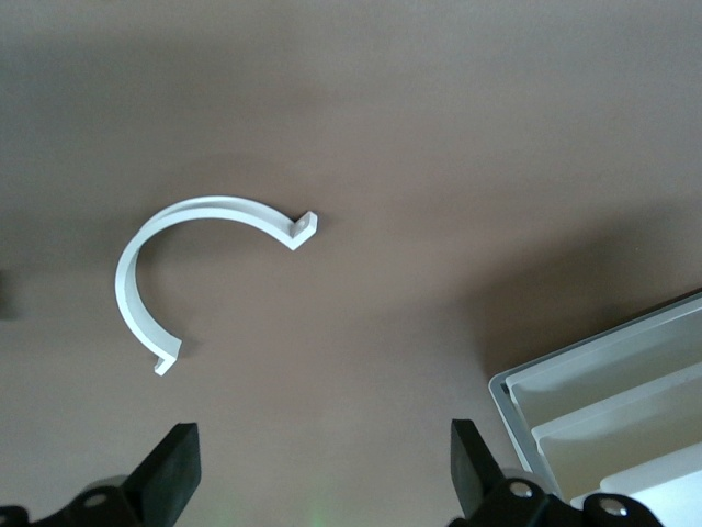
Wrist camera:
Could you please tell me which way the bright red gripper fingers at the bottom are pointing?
The gripper fingers are actually black, not red, and they point upward and inward.
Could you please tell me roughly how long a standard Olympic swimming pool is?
50 metres
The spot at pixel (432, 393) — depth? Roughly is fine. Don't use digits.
Forty-six centimetres
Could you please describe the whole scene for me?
A white curved piece, shaped like an open arc with small hooked ends, lies on a plain greyish-beige surface. At the lower right is part of a grey-edged container with pale compartments inside. Two dark gripper fingers reach in from the bottom edge.
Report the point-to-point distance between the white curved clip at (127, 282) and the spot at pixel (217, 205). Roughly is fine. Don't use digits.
Ten centimetres
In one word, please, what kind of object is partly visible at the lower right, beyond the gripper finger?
Container
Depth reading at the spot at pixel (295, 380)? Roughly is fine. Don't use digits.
Forty-three centimetres
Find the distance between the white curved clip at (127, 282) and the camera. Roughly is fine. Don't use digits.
Thirty-three centimetres
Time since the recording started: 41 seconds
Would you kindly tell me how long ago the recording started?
41 seconds ago
